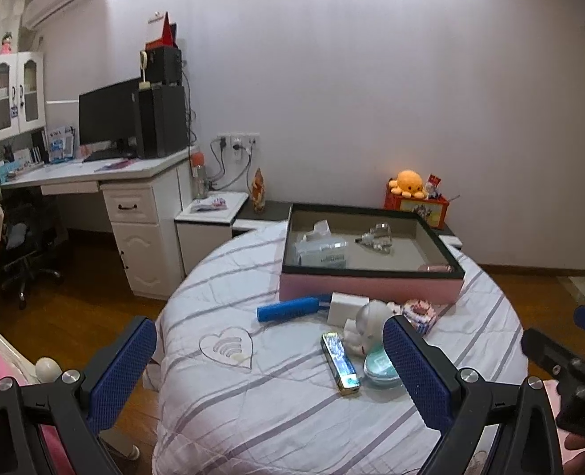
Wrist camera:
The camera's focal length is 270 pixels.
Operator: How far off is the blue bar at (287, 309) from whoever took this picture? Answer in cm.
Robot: 34.2
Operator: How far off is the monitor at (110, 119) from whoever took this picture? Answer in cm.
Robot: 124.0
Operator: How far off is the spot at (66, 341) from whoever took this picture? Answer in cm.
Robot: 96.7
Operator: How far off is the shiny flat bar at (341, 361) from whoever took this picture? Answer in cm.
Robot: 27.4
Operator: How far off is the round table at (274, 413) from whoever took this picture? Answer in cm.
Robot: 22.6
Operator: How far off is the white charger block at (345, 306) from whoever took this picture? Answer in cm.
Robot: 33.0
